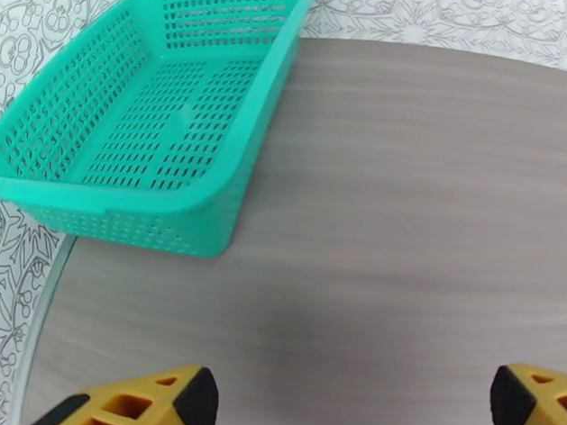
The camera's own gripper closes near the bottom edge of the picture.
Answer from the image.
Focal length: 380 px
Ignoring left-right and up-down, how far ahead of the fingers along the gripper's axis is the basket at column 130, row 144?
27 cm.
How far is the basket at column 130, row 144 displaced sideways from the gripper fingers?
21 cm left.
